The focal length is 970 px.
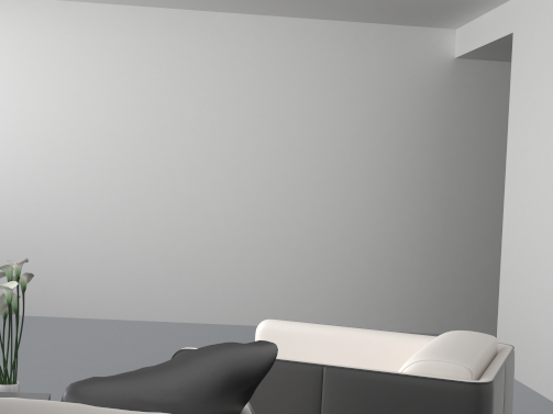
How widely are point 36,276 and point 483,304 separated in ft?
11.8

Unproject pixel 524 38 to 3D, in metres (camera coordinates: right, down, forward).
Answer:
(1.62, -1.10, 6.28)

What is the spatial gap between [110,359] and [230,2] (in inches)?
113

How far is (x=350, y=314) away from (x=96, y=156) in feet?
7.88

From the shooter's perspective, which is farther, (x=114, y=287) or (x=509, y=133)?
(x=114, y=287)

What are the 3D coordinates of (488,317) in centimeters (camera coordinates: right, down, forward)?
(174, 91, 800)

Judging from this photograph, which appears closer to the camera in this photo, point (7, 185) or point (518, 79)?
point (518, 79)

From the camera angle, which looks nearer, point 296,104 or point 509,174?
point 509,174

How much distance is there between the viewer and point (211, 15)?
7.71 m

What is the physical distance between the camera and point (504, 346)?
319cm

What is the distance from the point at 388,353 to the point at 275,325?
16.4 inches

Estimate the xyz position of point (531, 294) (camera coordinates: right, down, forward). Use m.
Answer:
(1.56, 0.54, 5.96)

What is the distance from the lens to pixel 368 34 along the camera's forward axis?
783 cm

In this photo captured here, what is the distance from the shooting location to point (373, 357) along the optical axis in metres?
3.34

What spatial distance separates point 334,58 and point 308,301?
6.49ft

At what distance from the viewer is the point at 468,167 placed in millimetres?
7947

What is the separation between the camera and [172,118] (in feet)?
25.2

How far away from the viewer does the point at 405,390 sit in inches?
102

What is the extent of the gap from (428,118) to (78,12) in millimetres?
2938

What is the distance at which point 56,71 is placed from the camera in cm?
760

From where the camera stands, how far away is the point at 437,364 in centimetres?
263
